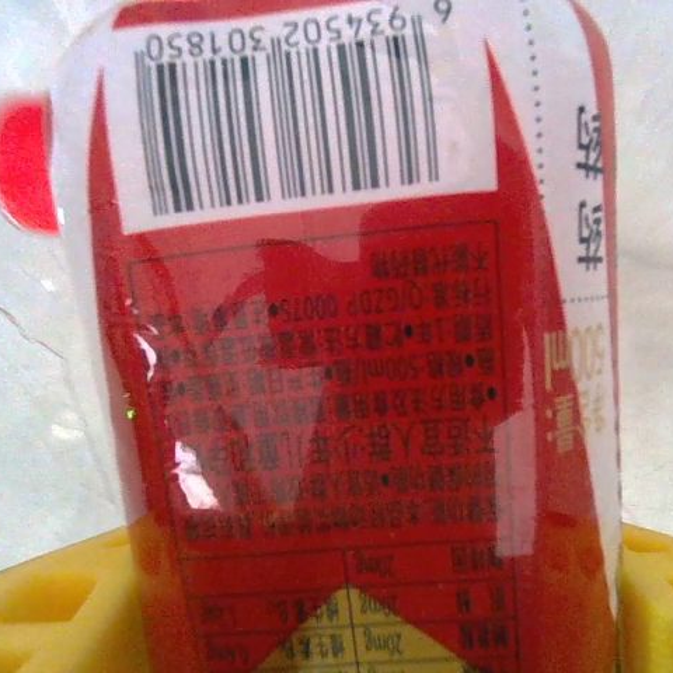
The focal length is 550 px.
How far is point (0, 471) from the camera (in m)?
0.164
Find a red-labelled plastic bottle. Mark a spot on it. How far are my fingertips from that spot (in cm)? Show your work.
Where the fingertips would meet: at (390, 546), depth ≈ 9.3 cm
Red-labelled plastic bottle: at (361, 351), depth ≈ 5.6 cm
Ahead = object depth − fingertip depth = 5.6 − 9.3 = -3.7 cm
Right of the fingertips ≈ -0.4 cm
Down from the fingertips ≈ -3.4 cm
Total distance = √(ahead² + right² + down²) = √((-3.7)² + (-0.4)² + (-3.4)²) = 5.0 cm
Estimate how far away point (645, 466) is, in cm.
15.2
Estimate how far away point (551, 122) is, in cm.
5.5
